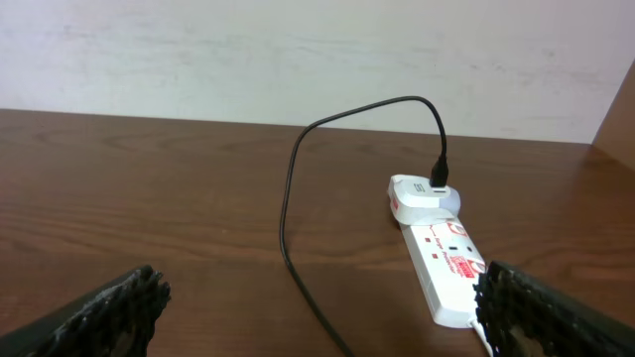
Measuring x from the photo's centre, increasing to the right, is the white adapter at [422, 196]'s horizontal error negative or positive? positive
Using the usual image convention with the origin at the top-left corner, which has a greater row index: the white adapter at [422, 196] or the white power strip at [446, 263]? the white power strip
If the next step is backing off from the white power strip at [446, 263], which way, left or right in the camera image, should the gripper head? left
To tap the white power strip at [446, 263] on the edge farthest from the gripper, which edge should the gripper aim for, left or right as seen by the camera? right
